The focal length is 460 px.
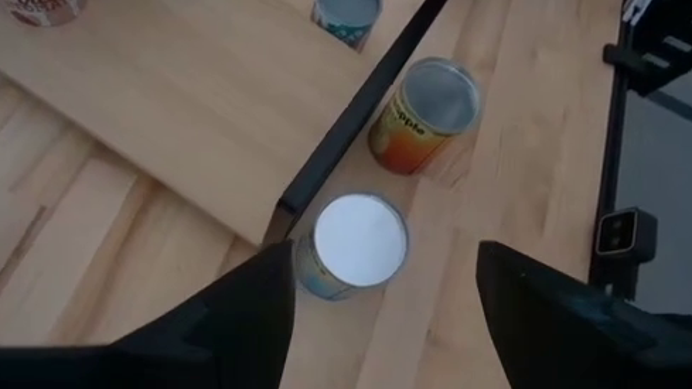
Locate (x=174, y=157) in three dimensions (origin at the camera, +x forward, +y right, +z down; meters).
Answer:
(0.353, -0.131, -0.028)

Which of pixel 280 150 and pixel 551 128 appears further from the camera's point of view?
pixel 551 128

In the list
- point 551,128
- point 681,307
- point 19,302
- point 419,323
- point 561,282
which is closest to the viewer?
point 561,282

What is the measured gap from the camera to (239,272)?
8.6 centimetres

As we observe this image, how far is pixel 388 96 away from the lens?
1.504 feet

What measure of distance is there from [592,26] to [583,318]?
0.622m

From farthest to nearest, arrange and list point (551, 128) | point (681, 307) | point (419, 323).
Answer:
point (681, 307) → point (551, 128) → point (419, 323)

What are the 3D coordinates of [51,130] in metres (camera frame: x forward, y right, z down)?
(0.376, -0.242, -0.052)

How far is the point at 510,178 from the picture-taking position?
1.550 ft

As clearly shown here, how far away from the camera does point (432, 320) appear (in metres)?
0.408

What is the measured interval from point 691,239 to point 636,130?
0.430 metres

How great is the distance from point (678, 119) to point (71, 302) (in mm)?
2099

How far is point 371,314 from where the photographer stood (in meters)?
0.396

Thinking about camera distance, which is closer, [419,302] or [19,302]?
[19,302]

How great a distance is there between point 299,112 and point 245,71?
2.27 inches

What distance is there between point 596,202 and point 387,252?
0.299m

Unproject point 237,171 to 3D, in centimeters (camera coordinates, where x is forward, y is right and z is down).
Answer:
(36.1, -8.5, -1.8)

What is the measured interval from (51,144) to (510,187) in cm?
42.1

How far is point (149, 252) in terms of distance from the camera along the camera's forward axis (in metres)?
0.366

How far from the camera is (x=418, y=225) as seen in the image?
431 millimetres

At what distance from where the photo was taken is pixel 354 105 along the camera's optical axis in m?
0.252

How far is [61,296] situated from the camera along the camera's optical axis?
13.50 inches

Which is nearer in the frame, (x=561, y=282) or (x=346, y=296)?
(x=561, y=282)
